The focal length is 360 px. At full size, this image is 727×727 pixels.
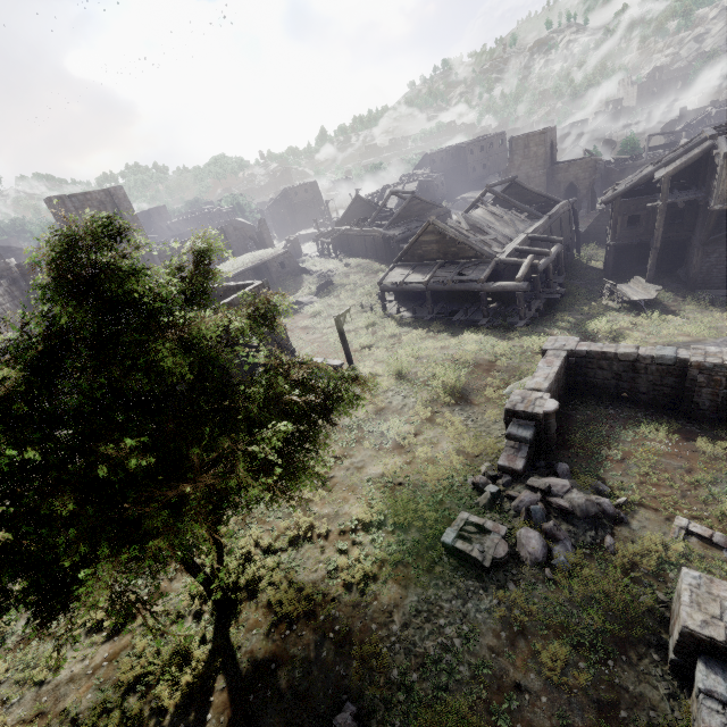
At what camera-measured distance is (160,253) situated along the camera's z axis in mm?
36531

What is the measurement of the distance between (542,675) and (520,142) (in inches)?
2253

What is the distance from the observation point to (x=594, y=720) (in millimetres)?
6969

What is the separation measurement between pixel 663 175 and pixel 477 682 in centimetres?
2859

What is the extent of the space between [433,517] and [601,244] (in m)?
38.4

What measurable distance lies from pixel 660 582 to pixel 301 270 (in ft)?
124

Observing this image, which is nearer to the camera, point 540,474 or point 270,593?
point 270,593

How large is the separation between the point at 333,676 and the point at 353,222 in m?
49.6

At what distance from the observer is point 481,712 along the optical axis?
731cm

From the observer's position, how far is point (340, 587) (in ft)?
32.6

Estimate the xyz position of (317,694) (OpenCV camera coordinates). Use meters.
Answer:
(-0.99, 7.12, 7.82)

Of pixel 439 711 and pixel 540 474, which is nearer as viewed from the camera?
pixel 439 711

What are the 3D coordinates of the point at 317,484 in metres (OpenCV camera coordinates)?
(-1.74, 4.58, 13.77)

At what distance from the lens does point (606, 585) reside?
8.96 meters

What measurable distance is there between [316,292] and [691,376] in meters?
28.4

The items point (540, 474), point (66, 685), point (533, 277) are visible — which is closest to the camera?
point (66, 685)

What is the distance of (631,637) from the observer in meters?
8.05

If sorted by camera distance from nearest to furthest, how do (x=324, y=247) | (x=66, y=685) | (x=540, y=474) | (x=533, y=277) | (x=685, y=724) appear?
(x=685, y=724) < (x=66, y=685) < (x=540, y=474) < (x=533, y=277) < (x=324, y=247)

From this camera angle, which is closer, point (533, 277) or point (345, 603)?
point (345, 603)

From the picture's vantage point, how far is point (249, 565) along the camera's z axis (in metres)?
11.1

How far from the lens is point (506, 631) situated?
849 cm

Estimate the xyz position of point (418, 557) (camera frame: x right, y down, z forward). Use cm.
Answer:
(158, 554, 1040)

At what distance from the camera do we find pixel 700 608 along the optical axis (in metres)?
6.84
